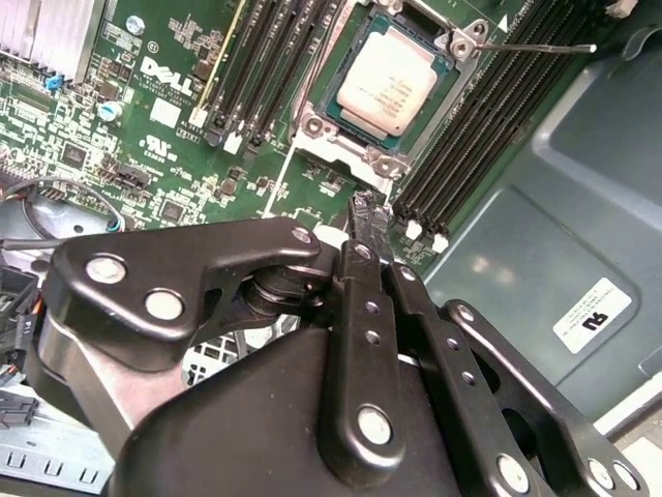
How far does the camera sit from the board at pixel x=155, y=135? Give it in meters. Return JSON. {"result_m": 0.219}
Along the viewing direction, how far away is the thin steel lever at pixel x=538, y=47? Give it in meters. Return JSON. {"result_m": 0.165}
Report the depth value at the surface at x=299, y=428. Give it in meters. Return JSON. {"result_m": 0.065}
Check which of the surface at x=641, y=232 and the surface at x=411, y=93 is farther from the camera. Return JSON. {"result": "surface at x=411, y=93"}
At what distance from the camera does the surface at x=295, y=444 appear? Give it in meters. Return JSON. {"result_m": 0.062}
